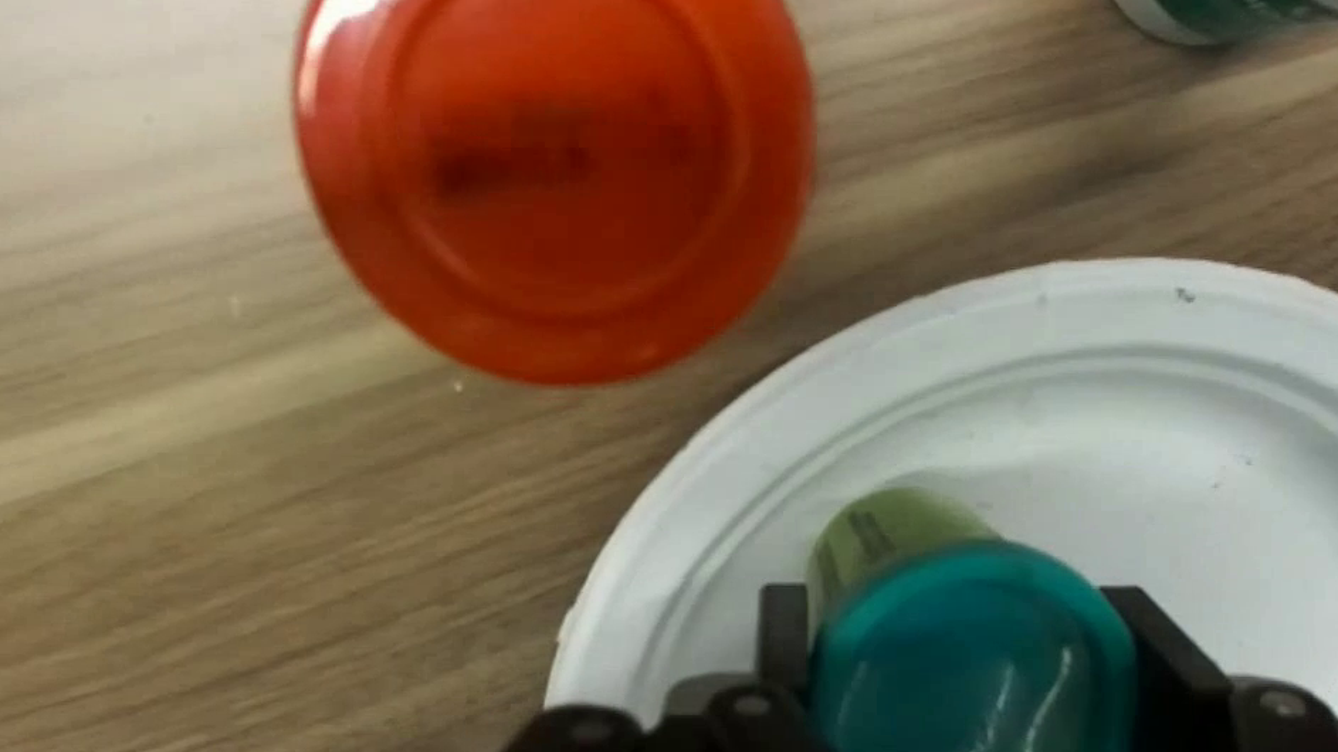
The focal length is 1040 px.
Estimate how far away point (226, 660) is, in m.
0.215
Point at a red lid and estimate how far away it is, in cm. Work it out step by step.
Position in the image: (555, 173)
Edges: (308, 188), (809, 188)
Span in the image = 809 - 308 = 501 px
Real span ≈ 4.3 cm
Distance from the camera = focal length × real span / span in the image = 1040 × 4.3 / 501 = 8.9 cm
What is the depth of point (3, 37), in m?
0.174
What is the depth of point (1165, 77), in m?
0.194
